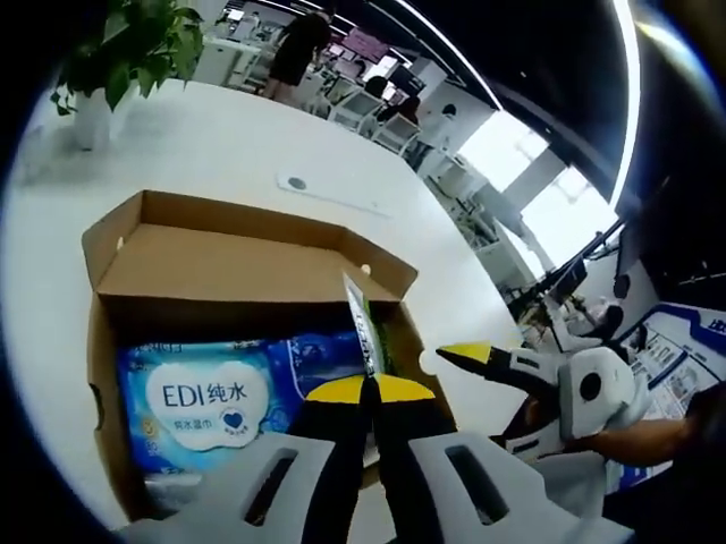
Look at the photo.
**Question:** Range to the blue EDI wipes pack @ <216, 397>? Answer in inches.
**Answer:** Around 5.6 inches.

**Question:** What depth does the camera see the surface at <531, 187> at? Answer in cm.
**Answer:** Around 393.4 centimeters.

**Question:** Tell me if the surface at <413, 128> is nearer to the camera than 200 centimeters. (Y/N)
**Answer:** N.

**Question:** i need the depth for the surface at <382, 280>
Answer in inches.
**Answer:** Around 11.6 inches.

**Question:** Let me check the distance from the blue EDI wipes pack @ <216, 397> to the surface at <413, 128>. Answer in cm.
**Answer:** Around 327.3 centimeters.

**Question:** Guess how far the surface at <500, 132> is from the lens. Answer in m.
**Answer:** Around 4.312 meters.

